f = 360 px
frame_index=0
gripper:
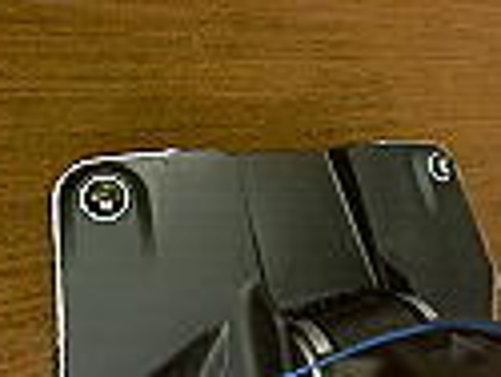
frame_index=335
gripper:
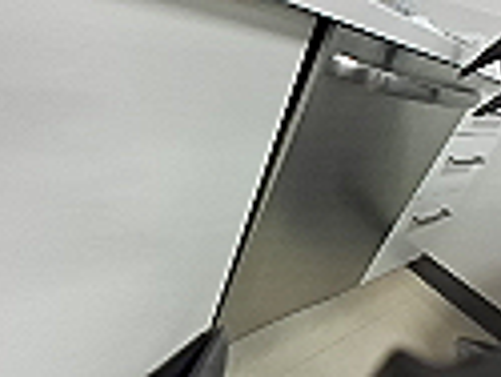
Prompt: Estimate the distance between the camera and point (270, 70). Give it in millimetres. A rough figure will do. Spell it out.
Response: Four hundred ninety-two millimetres.

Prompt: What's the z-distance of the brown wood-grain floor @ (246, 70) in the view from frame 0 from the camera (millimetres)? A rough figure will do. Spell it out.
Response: Eight hundred sixty-four millimetres.

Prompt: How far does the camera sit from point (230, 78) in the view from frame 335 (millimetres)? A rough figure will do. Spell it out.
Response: Four hundred sixty-seven millimetres.

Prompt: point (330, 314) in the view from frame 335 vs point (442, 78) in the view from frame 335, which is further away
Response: Point (330, 314) in the view from frame 335.

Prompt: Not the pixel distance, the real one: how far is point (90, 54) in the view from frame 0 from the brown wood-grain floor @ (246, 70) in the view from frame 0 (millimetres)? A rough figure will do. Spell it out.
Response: Three hundred thirty-four millimetres.

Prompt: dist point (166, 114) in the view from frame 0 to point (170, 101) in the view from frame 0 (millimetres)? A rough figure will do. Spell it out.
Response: Thirty millimetres.

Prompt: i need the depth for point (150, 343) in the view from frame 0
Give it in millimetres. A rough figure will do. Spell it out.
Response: Four hundred twenty-three millimetres.

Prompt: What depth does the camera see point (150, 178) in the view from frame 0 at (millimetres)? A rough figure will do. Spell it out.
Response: Four hundred seventy-eight millimetres.

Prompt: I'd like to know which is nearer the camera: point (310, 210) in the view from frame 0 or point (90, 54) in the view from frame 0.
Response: Point (310, 210) in the view from frame 0.

